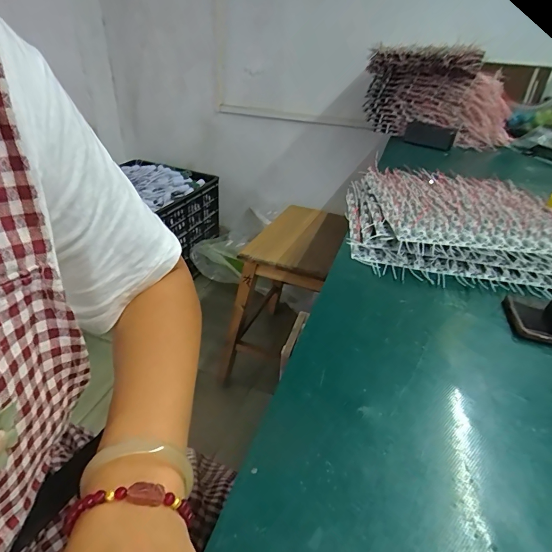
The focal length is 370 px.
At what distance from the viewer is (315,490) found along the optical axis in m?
0.251

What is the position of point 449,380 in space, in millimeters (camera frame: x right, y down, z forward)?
(160, 96, 345)

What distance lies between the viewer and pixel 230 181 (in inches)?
65.61

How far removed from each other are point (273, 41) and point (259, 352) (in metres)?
1.074

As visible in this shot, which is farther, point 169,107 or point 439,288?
point 169,107

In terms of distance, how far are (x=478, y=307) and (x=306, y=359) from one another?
0.230 metres

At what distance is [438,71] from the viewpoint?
0.958 metres

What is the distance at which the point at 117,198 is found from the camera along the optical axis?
0.275 metres

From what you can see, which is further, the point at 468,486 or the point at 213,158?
the point at 213,158

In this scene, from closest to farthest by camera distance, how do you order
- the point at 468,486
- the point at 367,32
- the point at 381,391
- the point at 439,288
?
the point at 468,486 < the point at 381,391 < the point at 439,288 < the point at 367,32

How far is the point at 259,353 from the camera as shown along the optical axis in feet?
3.534

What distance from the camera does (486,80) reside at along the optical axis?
0.996 m

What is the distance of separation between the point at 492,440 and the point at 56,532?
1.079 feet

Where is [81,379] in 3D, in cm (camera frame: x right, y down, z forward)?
(-12.3, 6.5, 23.7)

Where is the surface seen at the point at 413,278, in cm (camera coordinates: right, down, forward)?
(17.6, 0.3, 48.1)

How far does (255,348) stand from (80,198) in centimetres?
87.6

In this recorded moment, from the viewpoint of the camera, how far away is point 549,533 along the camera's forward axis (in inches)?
9.50

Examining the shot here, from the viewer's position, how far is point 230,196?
169.7cm

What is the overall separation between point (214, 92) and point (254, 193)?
0.431m

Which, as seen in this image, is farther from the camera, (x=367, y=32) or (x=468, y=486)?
(x=367, y=32)

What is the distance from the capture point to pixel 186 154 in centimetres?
163.2

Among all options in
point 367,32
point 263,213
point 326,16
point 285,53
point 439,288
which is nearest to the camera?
point 439,288

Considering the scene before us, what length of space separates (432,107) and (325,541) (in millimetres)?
1113
